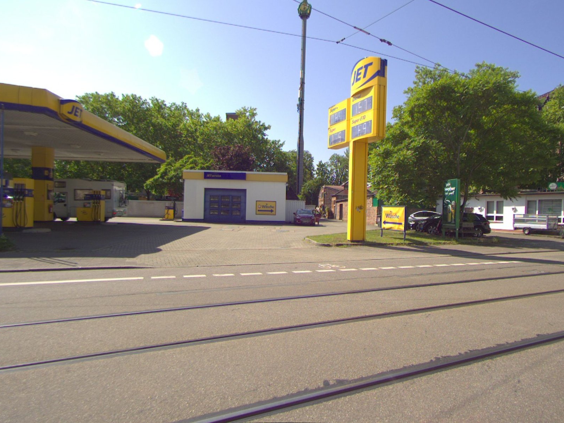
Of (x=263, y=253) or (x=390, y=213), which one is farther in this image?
(x=390, y=213)

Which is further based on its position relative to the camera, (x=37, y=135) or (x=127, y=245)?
(x=37, y=135)

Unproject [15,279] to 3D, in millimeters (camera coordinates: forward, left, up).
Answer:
(7108, 5408, -1328)

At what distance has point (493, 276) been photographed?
8.65 m

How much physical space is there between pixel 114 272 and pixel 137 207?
126 feet

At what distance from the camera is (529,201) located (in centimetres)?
2889

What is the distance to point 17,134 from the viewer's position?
63.5ft

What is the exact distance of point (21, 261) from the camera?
29.9 ft

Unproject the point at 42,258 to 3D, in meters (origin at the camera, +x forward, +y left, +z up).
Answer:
(9.42, 6.44, -1.23)

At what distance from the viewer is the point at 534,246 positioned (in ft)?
56.0

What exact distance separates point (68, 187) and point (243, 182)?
529 inches

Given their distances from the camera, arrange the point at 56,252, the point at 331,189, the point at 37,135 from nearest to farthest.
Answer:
the point at 56,252 < the point at 37,135 < the point at 331,189

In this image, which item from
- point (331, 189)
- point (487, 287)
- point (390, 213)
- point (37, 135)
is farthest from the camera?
point (331, 189)

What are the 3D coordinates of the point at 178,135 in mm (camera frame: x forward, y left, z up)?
(55457, 16351, 11656)

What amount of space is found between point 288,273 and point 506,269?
6.41 meters

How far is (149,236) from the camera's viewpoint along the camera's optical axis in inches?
616

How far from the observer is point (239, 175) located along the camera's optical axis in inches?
1222

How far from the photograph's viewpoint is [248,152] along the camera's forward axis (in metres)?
53.0

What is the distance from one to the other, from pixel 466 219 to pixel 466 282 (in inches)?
608

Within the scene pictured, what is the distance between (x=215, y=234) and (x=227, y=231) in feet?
5.94

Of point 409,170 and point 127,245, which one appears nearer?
point 127,245

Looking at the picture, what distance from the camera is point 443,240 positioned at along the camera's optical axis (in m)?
17.8

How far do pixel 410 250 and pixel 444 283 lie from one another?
22.7 ft
